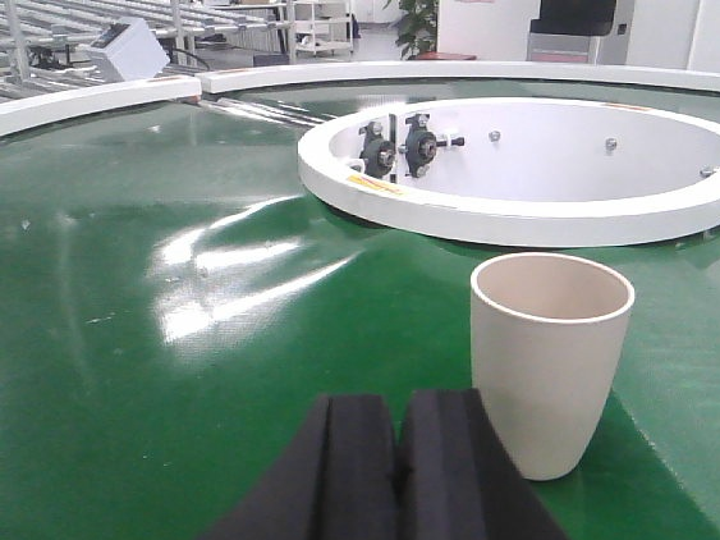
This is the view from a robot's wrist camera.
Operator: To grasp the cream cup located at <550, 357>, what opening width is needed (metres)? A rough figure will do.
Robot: The cream cup located at <550, 357>: about 0.07 m.
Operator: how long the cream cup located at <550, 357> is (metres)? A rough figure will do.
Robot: It's 0.12 m long.
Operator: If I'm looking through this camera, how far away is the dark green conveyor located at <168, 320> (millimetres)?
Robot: 474 mm.
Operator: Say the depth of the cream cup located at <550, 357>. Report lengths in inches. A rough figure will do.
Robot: I'd estimate 11 in.
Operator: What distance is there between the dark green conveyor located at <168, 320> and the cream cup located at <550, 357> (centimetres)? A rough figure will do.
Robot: Straight line: 31 cm.
